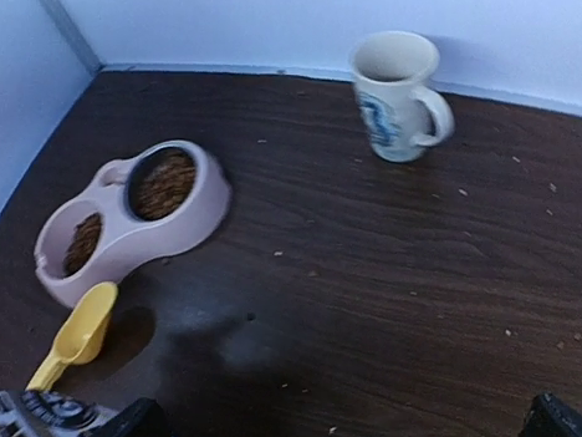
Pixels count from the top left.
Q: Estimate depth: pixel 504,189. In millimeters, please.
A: 446 millimeters.
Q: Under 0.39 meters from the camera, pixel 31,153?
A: No.
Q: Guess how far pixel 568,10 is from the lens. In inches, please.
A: 15 inches.
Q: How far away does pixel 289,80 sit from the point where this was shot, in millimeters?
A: 643 millimeters.
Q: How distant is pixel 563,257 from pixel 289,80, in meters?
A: 0.47 meters.
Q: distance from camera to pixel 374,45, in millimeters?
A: 436 millimeters.
